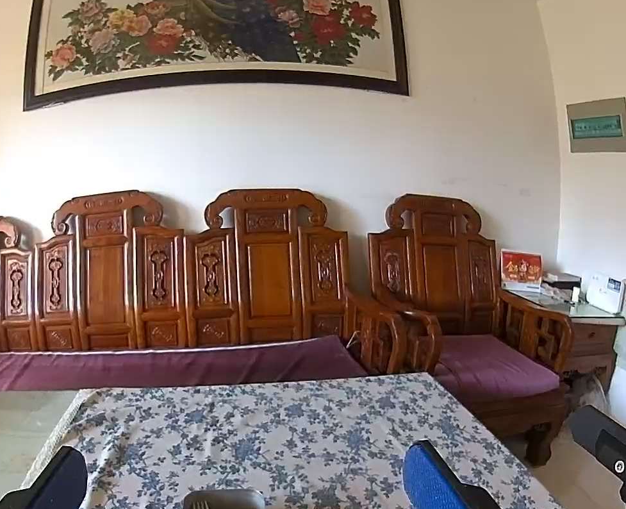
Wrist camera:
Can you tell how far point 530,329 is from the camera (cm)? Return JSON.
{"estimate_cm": 157}
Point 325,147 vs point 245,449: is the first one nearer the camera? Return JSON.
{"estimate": false}
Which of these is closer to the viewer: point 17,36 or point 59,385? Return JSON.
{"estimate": "point 59,385"}
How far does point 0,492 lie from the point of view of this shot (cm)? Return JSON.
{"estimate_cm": 44}
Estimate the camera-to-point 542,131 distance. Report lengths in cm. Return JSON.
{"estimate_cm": 198}
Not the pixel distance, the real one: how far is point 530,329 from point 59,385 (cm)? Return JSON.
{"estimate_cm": 193}
